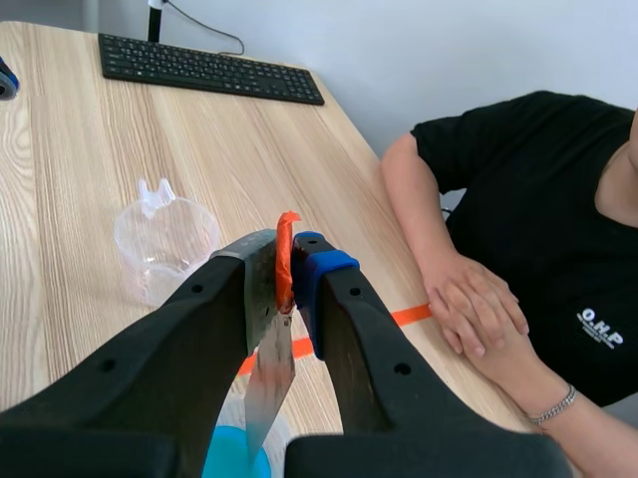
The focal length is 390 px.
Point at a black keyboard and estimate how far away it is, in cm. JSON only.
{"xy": [130, 60], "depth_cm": 65.5}
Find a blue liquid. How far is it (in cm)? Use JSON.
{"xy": [226, 458], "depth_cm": 31.8}
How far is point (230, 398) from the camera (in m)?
0.375
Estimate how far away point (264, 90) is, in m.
0.763
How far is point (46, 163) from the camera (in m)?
0.471
